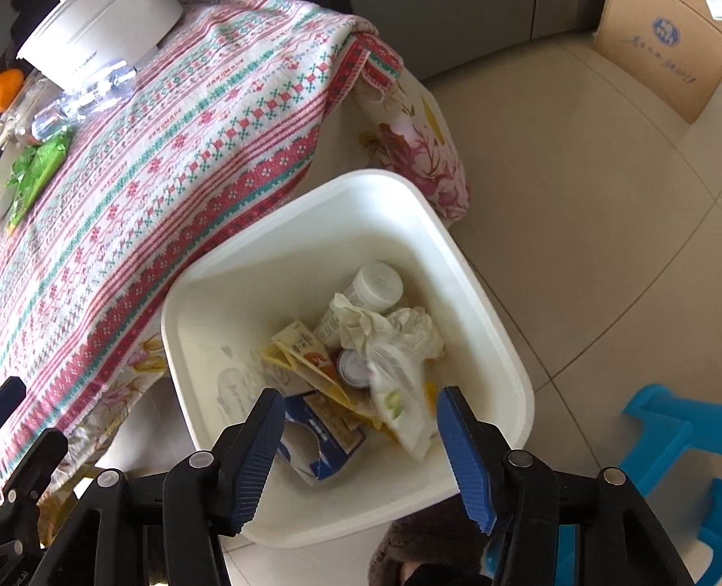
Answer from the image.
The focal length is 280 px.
Prompt: Using depth, how far is the point at (222, 192) from the point at (370, 315)?
A) 95 millimeters
B) 414 millimeters
C) 45 millimeters
D) 198 millimeters
Response: D

Prompt: Which object lies further away from the lens, the point at (222, 192) or the point at (370, 315)?
A) the point at (222, 192)
B) the point at (370, 315)
Response: B

Prompt: the point at (382, 51) vs the point at (318, 538), which is further away
A) the point at (382, 51)
B) the point at (318, 538)
Response: A

Prompt: Give the 3D distance separating the point at (318, 538) and the point at (261, 408).
A) 124 millimeters
B) 472 millimeters
C) 919 millimeters
D) 242 millimeters
Response: A

Prompt: Give me the range from the camera to the point at (190, 486).
A) 41 millimeters
B) 60 millimeters
Response: B

Prompt: please estimate depth for the point at (261, 408)
A) 99 millimeters
B) 54 millimeters
Response: A

